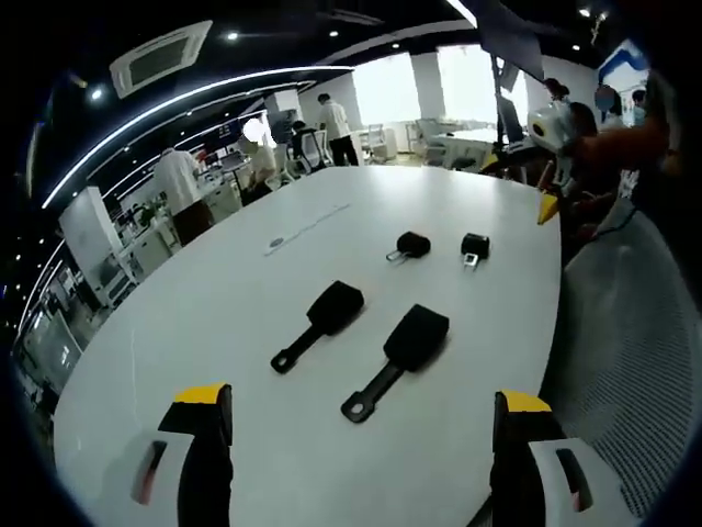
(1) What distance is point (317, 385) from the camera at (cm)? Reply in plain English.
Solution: Looking through the camera, point (317, 385) is about 23.9 centimetres away.
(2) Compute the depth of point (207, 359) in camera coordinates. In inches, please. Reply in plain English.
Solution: From the viewpoint of this photo, point (207, 359) is 11.0 inches away.
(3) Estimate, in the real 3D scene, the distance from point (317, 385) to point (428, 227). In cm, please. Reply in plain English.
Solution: The distance of point (317, 385) from point (428, 227) is about 35.5 centimetres.
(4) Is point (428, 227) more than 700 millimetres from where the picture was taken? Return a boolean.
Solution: false
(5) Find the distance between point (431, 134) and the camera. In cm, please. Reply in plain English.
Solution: Seen from the camera, point (431, 134) lies at a depth of 240.4 centimetres.
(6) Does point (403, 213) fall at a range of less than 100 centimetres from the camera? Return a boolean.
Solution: true
